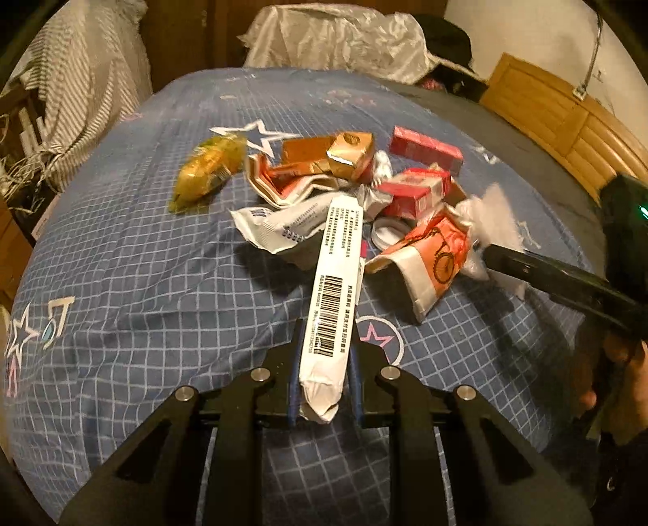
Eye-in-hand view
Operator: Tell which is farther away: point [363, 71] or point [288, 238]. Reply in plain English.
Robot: Comparing how far point [363, 71] and point [288, 238] are from the camera, the farther is point [363, 71].
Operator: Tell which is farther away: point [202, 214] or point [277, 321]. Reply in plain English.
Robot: Comparing how far point [202, 214] and point [277, 321] are from the camera, the farther is point [202, 214].
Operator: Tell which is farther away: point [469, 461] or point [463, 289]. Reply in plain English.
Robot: Comparing how far point [469, 461] and point [463, 289] are from the camera, the farther is point [463, 289].
